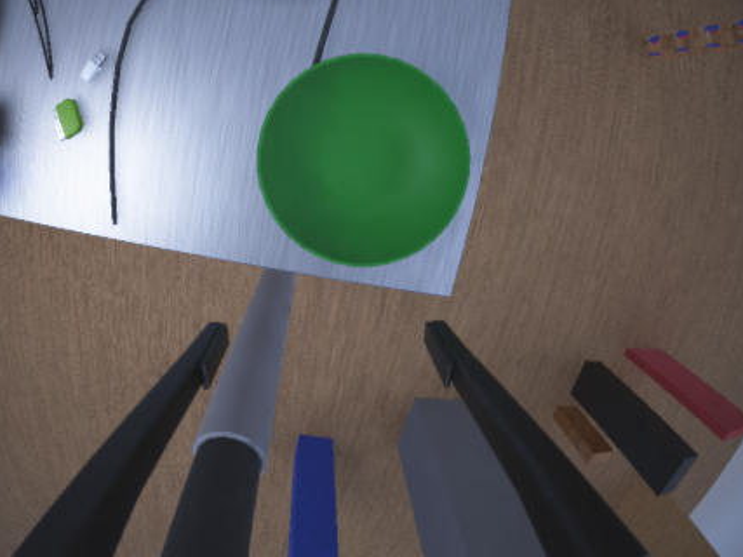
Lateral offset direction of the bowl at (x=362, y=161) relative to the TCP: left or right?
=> That's right.
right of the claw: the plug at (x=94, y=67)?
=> Nope.
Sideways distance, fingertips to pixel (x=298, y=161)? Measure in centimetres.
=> Roughly 2.3 cm to the left for pixel (x=298, y=161).
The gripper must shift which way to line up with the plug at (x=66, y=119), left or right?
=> Left.
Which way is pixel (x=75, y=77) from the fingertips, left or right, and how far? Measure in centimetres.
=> Estimate: 25.0 cm to the left.
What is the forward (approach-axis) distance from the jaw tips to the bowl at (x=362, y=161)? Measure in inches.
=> About 8.4 in, forward only.
